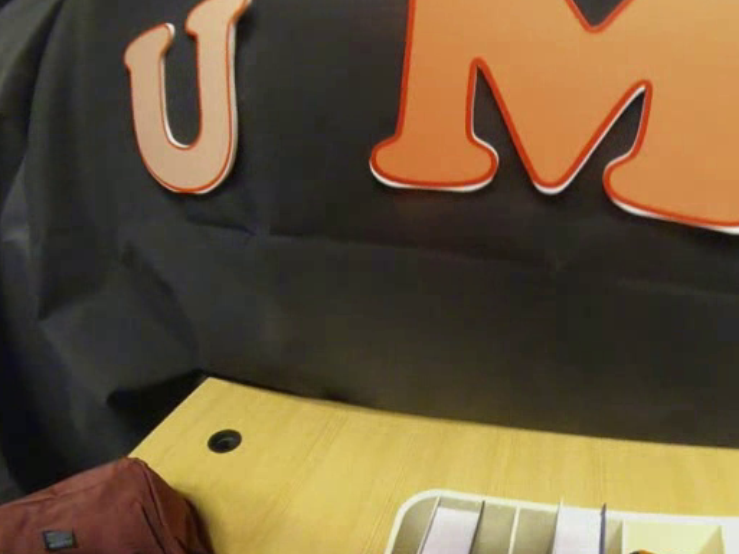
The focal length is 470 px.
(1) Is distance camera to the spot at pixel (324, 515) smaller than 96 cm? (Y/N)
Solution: Y
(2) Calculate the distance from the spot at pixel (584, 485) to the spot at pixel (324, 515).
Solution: 31.8 cm
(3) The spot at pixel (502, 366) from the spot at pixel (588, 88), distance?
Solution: 35.1 cm
